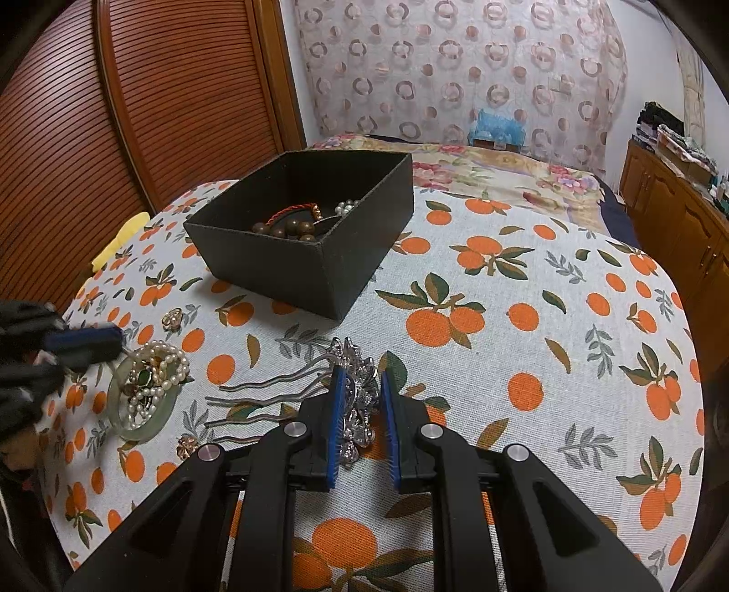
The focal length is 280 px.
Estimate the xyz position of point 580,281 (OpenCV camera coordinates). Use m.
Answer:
(0.159, -0.019, 0.159)

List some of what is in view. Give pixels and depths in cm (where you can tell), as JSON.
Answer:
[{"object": "pale jade bangle", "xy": [137, 424]}, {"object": "red cord bracelet", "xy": [291, 209]}, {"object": "pearl strand", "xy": [160, 369]}, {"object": "silver hair comb", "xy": [365, 388], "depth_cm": 12.6}, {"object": "black open-topped box", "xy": [315, 237]}]

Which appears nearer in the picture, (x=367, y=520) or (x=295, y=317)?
(x=367, y=520)

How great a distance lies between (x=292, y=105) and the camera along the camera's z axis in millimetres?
1674

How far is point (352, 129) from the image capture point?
6.163 ft

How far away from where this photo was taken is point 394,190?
0.17 m

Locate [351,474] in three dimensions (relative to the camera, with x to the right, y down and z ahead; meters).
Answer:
(-0.005, 0.073, 0.108)

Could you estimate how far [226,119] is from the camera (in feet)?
2.78

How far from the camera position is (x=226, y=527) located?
5.1 centimetres

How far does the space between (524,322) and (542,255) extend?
72 millimetres

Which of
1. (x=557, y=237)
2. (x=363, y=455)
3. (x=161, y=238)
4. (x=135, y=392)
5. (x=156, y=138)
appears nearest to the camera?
(x=363, y=455)

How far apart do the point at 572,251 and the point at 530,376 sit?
5.02 inches

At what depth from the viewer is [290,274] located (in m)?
0.15

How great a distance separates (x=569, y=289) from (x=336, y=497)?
0.620 ft

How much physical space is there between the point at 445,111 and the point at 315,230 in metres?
1.94

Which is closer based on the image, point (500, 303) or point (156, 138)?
point (500, 303)

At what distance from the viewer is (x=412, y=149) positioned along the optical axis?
115.0 cm

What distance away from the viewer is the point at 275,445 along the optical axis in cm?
7.0
